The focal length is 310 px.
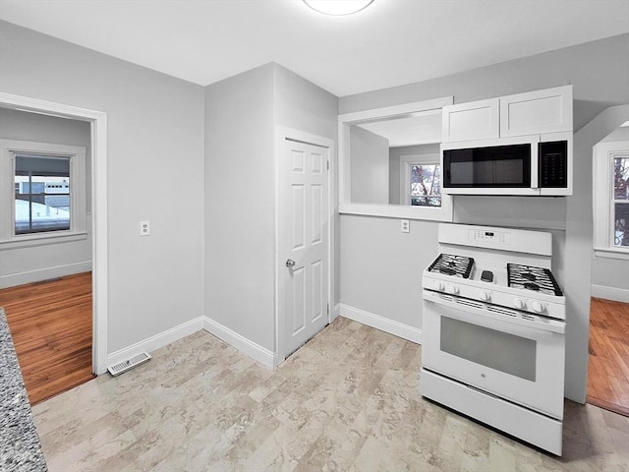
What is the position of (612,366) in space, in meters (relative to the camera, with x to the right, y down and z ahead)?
(2.48, 1.08, 2.59)

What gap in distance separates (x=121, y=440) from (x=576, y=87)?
12.0ft

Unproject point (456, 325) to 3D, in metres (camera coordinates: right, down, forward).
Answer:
(0.91, 0.58, 1.99)

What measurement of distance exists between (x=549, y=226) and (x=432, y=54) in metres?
1.50

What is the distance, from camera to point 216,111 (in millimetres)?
2920

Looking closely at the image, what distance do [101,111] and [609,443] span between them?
13.1ft

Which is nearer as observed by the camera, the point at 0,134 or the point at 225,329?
the point at 225,329

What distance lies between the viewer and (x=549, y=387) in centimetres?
170

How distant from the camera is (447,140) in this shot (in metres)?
2.30

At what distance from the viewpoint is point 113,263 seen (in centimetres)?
249

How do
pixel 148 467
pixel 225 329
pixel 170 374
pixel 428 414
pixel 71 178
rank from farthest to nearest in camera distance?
pixel 71 178 > pixel 225 329 > pixel 170 374 > pixel 428 414 > pixel 148 467

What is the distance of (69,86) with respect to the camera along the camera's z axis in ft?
7.14

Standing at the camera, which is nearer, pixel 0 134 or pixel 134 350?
pixel 134 350

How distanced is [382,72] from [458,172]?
1070 mm

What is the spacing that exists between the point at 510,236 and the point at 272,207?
183 centimetres

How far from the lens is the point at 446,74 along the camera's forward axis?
259 cm

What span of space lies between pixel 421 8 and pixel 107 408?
312 centimetres

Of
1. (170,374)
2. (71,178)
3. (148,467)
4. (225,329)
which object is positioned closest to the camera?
(148,467)

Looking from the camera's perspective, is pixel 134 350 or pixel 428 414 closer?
pixel 428 414

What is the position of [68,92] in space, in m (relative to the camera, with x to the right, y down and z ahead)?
(-1.72, -1.00, 2.17)

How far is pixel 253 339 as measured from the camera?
274cm

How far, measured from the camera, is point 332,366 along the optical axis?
2.60 meters

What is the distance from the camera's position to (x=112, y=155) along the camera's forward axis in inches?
95.3
